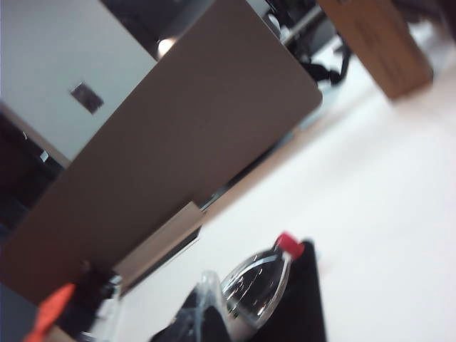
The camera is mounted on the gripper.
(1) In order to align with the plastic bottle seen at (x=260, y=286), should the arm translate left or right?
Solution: It's right for the plastic bottle seen at (x=260, y=286).
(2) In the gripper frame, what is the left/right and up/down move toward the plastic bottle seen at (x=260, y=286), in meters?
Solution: Go 0.036 m right and 0.214 m down.
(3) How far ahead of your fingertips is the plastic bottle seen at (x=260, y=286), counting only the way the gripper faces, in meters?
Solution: Something like 0.176 m.
